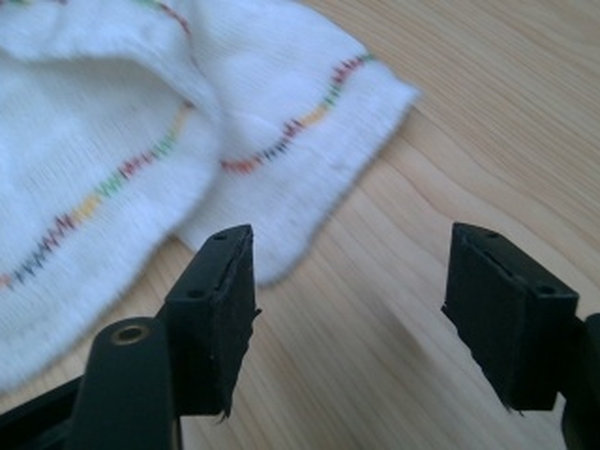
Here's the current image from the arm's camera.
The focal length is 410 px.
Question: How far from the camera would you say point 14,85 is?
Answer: 14.7 centimeters.

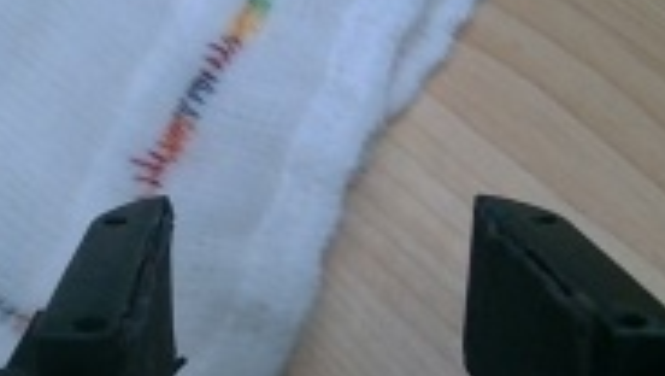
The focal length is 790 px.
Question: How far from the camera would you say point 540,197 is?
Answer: 16.0 centimeters.

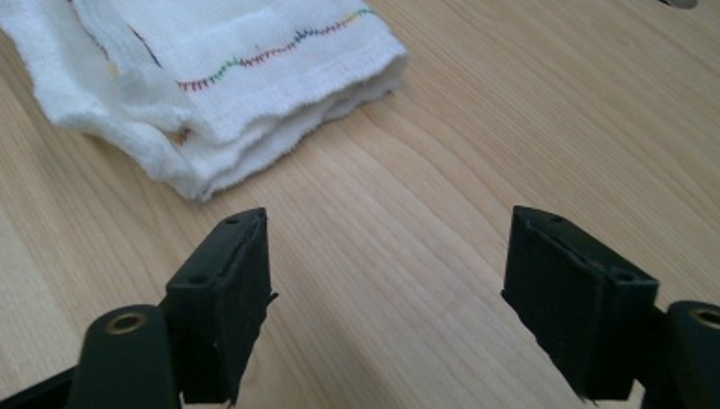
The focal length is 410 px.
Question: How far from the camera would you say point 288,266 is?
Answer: 15.6 centimeters.

